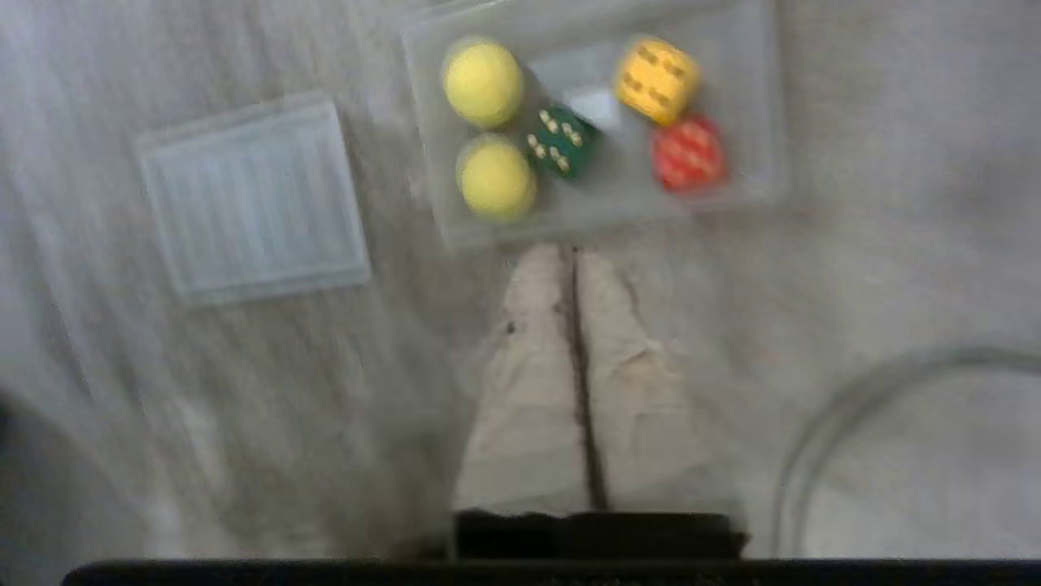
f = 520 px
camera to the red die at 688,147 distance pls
384 millimeters
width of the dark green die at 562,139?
49 millimeters
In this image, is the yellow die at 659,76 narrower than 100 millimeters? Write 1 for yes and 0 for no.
1
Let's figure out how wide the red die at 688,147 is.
48 millimeters
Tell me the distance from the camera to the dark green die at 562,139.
410 millimeters
